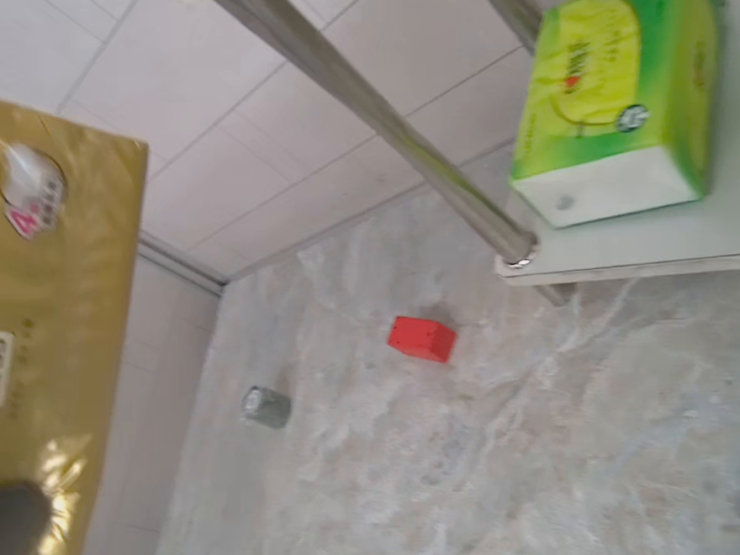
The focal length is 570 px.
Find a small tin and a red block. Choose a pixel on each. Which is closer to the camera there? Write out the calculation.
Small tin: at (269, 407), depth ≈ 66.4 cm
Red block: at (425, 338), depth ≈ 51.4 cm
Depths: 51.4 < 66.4
Closer: red block
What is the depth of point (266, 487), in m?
0.658
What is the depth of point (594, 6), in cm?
36.0
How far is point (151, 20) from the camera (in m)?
0.557
